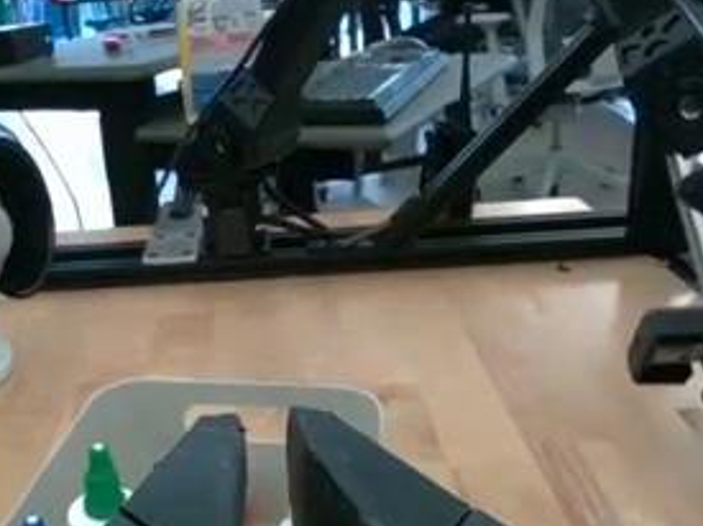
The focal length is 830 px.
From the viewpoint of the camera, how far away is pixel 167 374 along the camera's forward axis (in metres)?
0.588

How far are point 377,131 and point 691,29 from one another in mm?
508

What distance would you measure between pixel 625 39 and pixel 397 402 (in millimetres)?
255

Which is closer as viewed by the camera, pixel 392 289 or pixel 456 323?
pixel 456 323

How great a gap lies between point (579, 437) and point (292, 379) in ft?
0.605

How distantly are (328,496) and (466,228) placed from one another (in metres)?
0.737

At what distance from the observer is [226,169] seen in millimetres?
712

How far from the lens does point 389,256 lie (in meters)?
0.769

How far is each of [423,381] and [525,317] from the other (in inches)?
5.10

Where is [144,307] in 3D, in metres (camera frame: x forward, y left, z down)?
(0.701, 0.179, 0.039)

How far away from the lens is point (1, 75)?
1161 millimetres

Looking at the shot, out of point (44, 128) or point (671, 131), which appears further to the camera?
point (44, 128)

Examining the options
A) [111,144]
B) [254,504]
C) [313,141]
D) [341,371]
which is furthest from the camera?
[111,144]

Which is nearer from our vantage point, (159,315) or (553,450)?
(553,450)

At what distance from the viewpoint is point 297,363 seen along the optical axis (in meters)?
0.601

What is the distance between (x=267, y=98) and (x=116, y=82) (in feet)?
1.716

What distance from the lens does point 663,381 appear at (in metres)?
0.491

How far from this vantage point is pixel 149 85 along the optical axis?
1.110 m

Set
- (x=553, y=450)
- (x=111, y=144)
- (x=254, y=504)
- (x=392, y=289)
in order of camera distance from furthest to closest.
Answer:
(x=111, y=144), (x=392, y=289), (x=553, y=450), (x=254, y=504)

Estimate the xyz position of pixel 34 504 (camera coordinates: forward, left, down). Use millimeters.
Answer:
(321, 129, 100)

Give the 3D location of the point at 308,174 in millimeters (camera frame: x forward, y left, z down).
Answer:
(1034, 56, -108)

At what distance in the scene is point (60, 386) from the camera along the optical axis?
1.857 feet

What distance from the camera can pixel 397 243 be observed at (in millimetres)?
777
